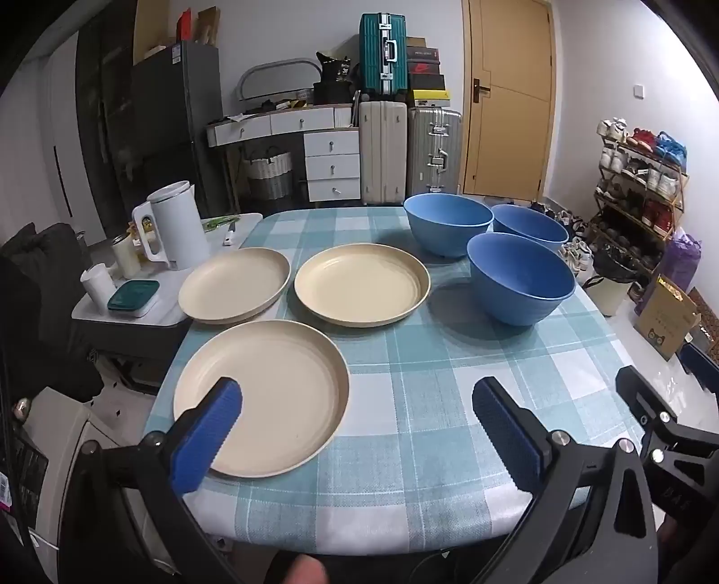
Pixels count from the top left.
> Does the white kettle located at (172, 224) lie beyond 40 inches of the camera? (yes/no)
no
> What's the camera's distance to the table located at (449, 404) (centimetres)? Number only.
26.5
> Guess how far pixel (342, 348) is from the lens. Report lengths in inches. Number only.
13.1
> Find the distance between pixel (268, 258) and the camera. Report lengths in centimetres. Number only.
47.6
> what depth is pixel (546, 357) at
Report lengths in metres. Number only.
0.300
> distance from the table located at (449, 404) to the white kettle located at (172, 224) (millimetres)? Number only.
724
